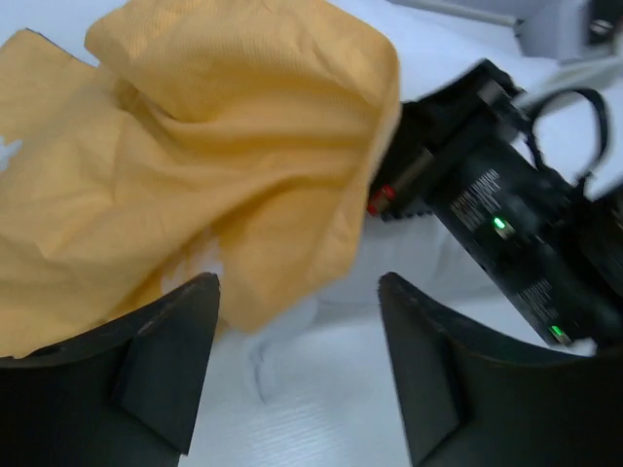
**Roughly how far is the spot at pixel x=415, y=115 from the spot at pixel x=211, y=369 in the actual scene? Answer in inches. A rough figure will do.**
11

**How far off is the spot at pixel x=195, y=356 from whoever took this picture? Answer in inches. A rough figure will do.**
5

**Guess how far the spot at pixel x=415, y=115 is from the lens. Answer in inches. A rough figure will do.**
9

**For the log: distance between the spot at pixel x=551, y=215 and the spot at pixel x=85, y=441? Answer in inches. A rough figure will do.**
8

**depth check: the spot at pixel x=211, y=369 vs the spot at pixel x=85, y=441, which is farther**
spot at pixel x=211, y=369

